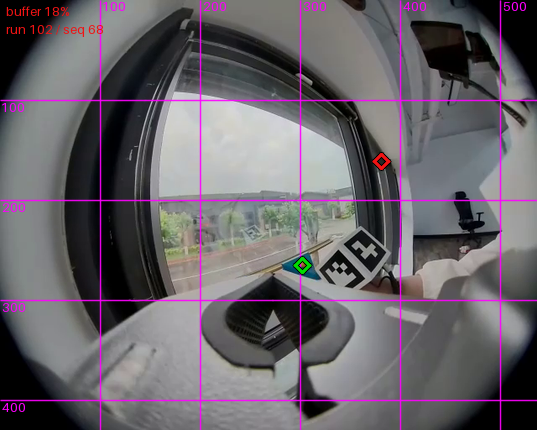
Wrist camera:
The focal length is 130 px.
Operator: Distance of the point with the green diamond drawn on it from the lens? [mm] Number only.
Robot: 306
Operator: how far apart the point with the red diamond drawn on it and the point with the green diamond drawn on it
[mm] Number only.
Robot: 1980
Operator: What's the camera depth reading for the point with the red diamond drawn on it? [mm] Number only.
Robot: 1357
